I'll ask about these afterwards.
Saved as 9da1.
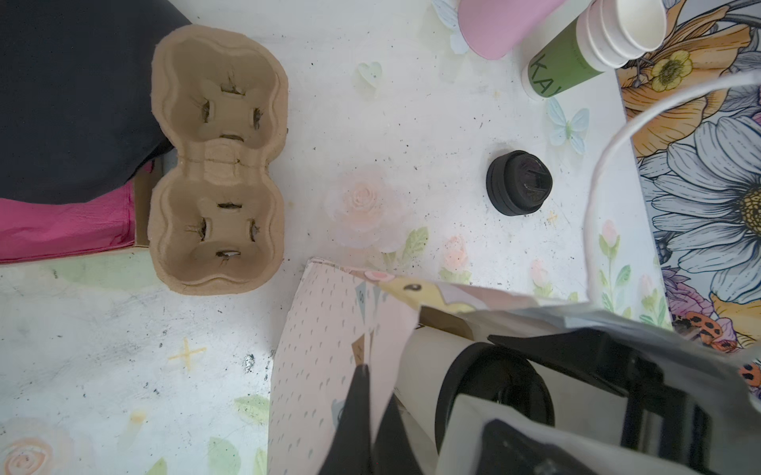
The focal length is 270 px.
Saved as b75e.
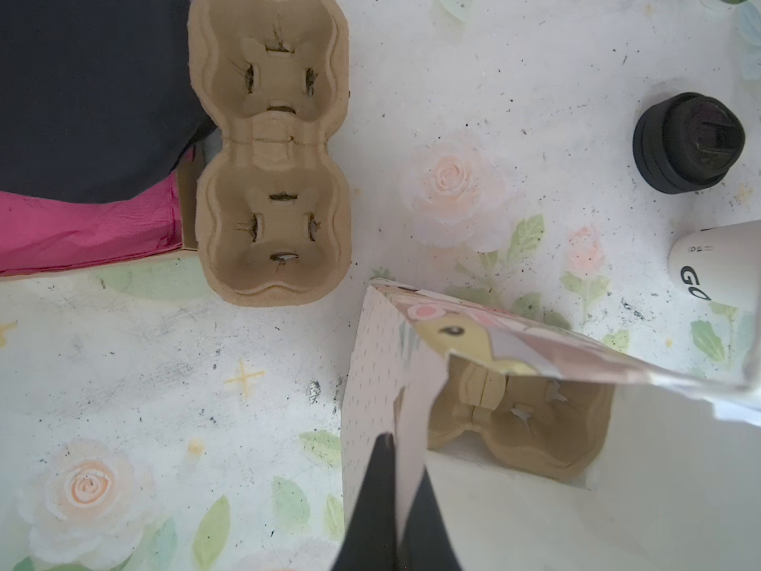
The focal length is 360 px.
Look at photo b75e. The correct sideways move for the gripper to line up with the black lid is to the right.
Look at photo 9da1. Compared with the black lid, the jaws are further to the left in the image.
